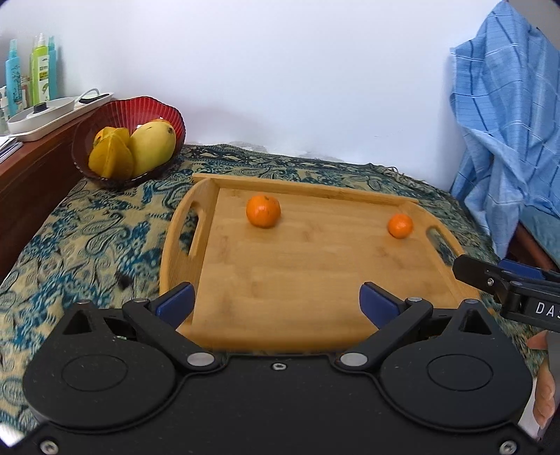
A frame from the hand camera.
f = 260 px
Prompt: Need the farther of the spot at (236, 330) and the spot at (121, 277) from the camera.
a: the spot at (121, 277)
b: the spot at (236, 330)
Response: a

Prompt: Tell me the distance from the viewpoint to the spot at (149, 402).
a: 7 centimetres
b: 11 centimetres
c: 18 centimetres
d: 4 centimetres
Response: d

Prompt: From the camera's point of view, which is nearer: the spot at (78, 329) or the spot at (405, 243)?
a: the spot at (405, 243)
b: the spot at (78, 329)
Response: b

Prompt: Estimate the camera's range to the spot at (287, 246).
a: 17 centimetres
b: 30 centimetres
Response: b

Prompt: what is distance of the spot at (391, 210) to the camera
a: 40 centimetres
b: 24 centimetres
Response: a

